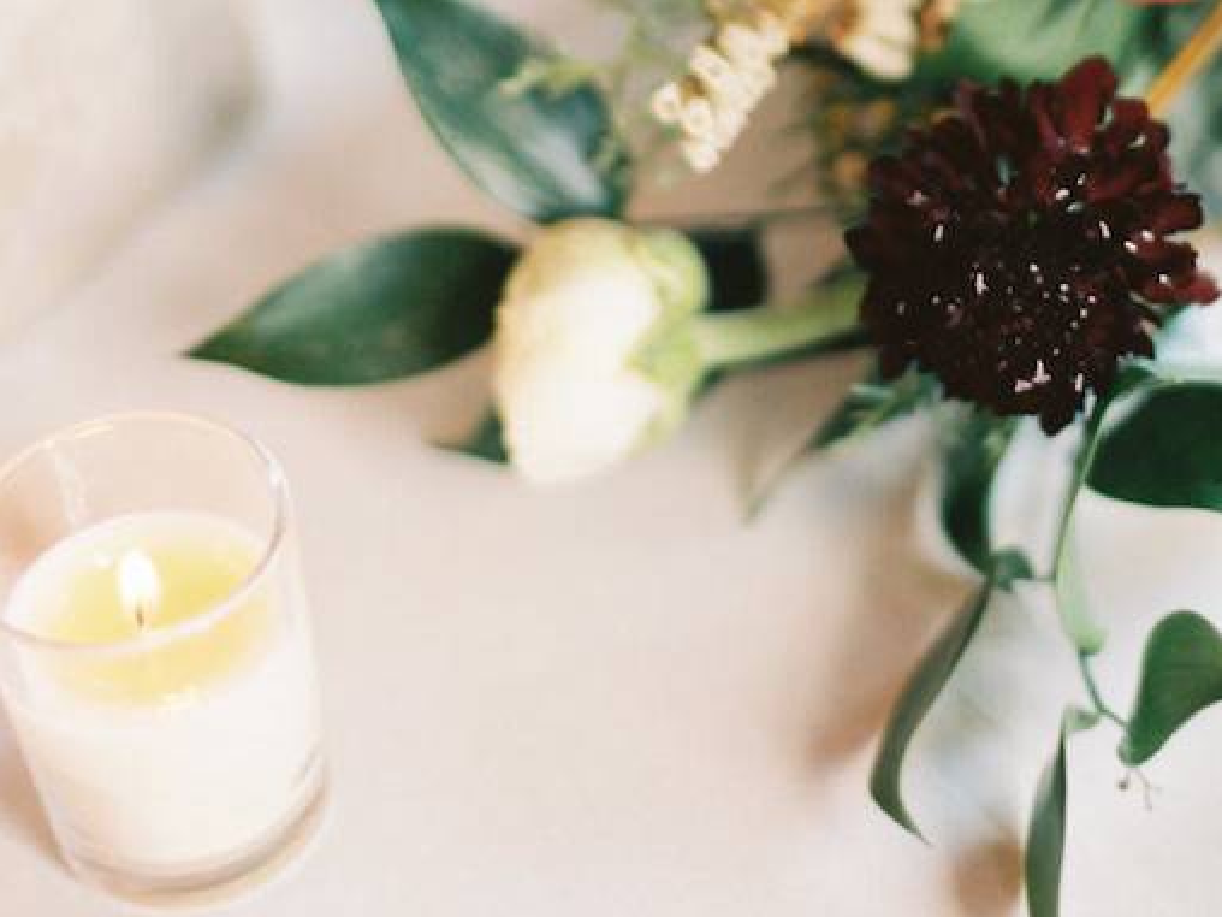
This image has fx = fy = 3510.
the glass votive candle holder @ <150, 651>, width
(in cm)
4.6 cm.
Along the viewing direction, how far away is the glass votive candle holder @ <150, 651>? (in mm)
490 mm.
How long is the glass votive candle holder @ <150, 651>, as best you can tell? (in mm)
71 mm.
